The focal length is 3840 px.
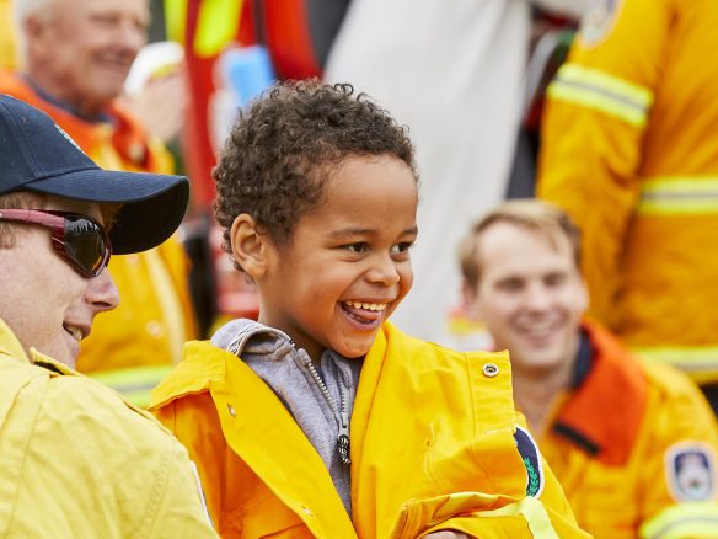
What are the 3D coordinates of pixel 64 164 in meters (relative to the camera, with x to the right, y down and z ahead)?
(-0.33, -0.12, 4.26)

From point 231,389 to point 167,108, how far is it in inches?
261

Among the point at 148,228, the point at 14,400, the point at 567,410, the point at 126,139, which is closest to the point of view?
the point at 14,400

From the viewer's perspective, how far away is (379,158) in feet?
16.3

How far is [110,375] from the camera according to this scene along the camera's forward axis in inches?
321

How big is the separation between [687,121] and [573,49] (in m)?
0.36

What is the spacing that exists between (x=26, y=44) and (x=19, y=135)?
14.1ft

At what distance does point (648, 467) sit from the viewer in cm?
705

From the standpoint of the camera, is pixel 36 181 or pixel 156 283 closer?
pixel 36 181

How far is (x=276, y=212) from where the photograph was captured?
197 inches

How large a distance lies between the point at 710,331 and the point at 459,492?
3.56 metres

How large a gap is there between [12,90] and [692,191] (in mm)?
1498

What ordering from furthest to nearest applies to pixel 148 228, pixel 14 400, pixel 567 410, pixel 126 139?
pixel 126 139 > pixel 567 410 > pixel 148 228 > pixel 14 400

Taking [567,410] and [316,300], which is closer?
[316,300]

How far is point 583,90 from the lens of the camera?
27.1 ft

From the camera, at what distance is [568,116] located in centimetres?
830

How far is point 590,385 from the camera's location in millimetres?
7153

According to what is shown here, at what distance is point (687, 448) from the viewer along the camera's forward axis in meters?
7.07

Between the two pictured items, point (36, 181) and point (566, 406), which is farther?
point (566, 406)

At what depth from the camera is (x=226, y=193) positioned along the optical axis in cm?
519

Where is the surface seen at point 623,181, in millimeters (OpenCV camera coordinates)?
(567, -188, 8227)

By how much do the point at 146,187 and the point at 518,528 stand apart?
0.64 metres

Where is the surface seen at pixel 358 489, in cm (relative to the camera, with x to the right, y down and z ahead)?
(0, 28, 483)
